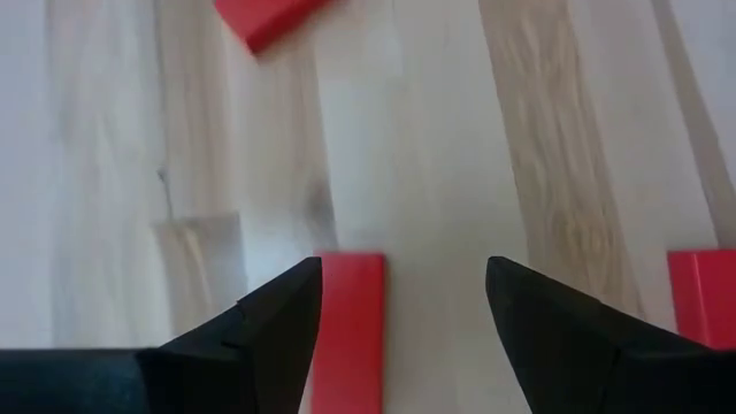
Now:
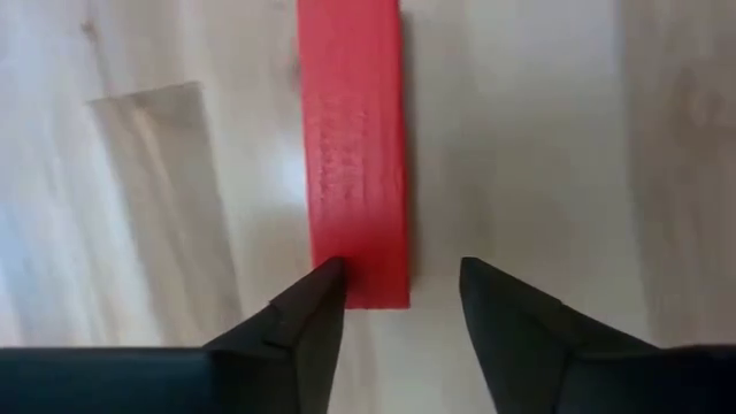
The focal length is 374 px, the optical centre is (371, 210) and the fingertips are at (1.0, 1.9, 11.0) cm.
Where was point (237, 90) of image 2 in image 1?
[266, 218]
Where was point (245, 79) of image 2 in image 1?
[273, 209]
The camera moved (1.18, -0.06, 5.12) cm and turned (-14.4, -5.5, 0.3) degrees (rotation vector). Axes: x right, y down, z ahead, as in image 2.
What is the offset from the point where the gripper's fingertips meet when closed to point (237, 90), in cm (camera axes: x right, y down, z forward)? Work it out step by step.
In image 1: (266, 218)
Lens distortion: small
Corrected for the turn = (266, 218) rotated by (14.4, 5.5, -0.3) degrees = (302, 124)
Parallax in x = 302 − 237 = 65 px
Pixels from centre = 302 − 371 = -69 px
Depth = (focal length × move right − pixels from centre × move ahead) ÷ parallax = (374 × 1.18 − (-69) × 5.12) ÷ 65 = (441.32 − (-353.28)) ÷ 65 = 794.6 ÷ 65 = 12.2 cm
Right of the camera = (x − centre x) × depth ÷ focal length = (237 − 371) × 12.2 ÷ 374 = -4.4 cm
Down from the camera = (y − centre y) × depth ÷ focal length = (90 − 210) × 12.2 ÷ 374 = -3.9 cm
Offset = (right, down, depth) − fingertips = (-4.4, -3.9, 12.2) − (1.0, 1.9, 11.0) = (-5.4, -5.8, 1.2) cm
Between the fingers? no
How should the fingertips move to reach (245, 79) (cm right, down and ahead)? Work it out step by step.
In image 1: (273, 209)
Lens distortion: small
Corrected for the turn = (273, 209) rotated by (14.4, 5.5, -0.3) degrees = (308, 114)
Parallax in x = 308 − 245 = 63 px
Pixels from centre = 308 − 371 = -63 px
Depth = (focal length × move right − pixels from centre × move ahead) ÷ parallax = (374 × 1.18 − (-63) × 5.12) ÷ 63 = (441.32 − (-322.56)) ÷ 63 = 763.88 ÷ 63 = 12.1 cm
Right of the camera = (x − centre x) × depth ÷ focal length = (245 − 371) × 12.1 ÷ 374 = -4.1 cm
Down from the camera = (y − centre y) × depth ÷ focal length = (79 − 210) × 12.1 ÷ 374 = -4.2 cm
Offset = (right, down, depth) − fingertips = (-4.1, -4.2, 12.1) − (1.0, 1.9, 11.0) = (-5.1, -6.1, 1.1) cm
Between the fingers? no
